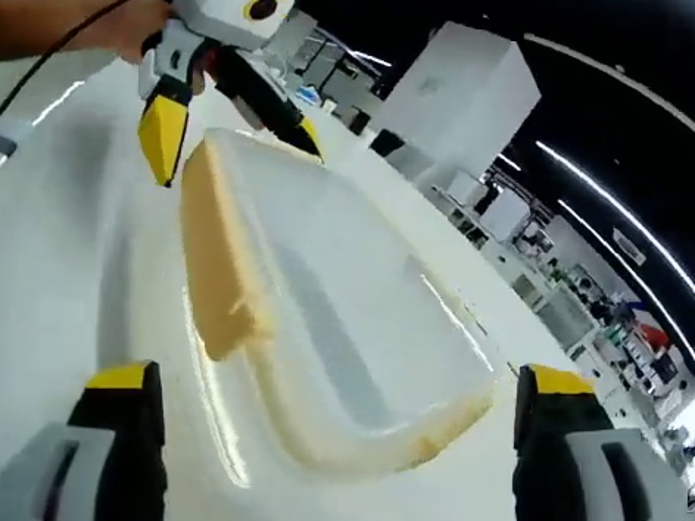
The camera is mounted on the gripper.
Prompt: nearer the camera? the spot at (124,345) or the spot at (181,36)
Response: The spot at (124,345).

Prompt: What's the as-the-crow-flies distance from the spot at (181,36) to the spot at (279,315)? A rough figure will do.
Response: 20 cm.

Prompt: What's the depth of the spot at (470,69) in this frame? A rough figure will do.
Response: 264 cm.

Prompt: For my depth test, please say which of the spot at (92,299) and the spot at (279,315) is the farther object.
Response: The spot at (92,299).

Prompt: What's the distance from my viewpoint to the spot at (147,3)? A rough figure will do.
Response: 14 cm.

Prompt: Find the depth of the spot at (117,327). A rough figure will do.
Response: 12 cm.

Prompt: dist the spot at (124,345) to the spot at (92,299)? A rough figure will do.
Response: 3 cm.

